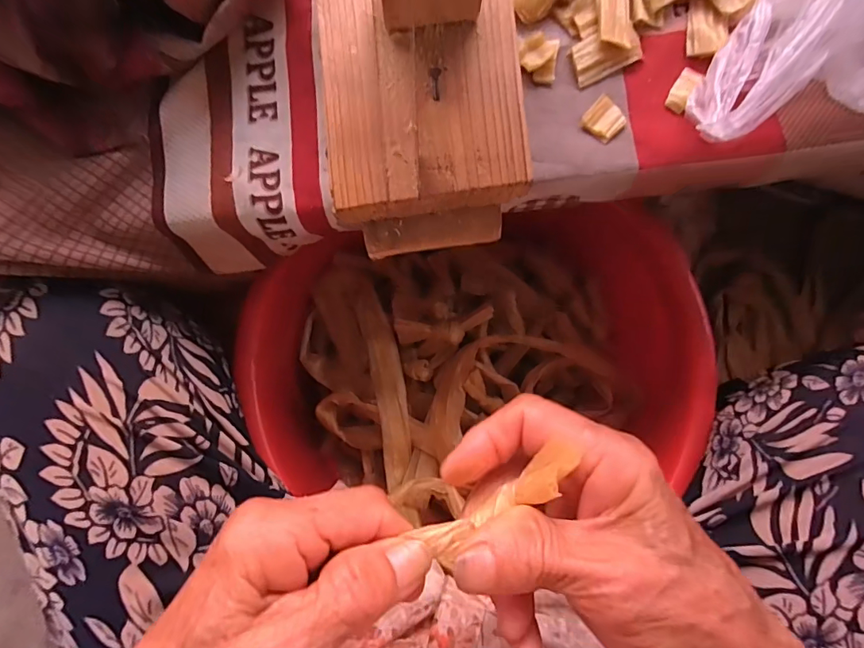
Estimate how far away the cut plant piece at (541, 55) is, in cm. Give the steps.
Opposite edges: (539, 31), (539, 85)
True size ~ 2.8 cm
Size in pixels = 85 - 31 = 54 px
Focal length ~ 480 px
Distance = focal length * true size / size in pixels = 480 * 2.8 / 54 = 24.9 cm
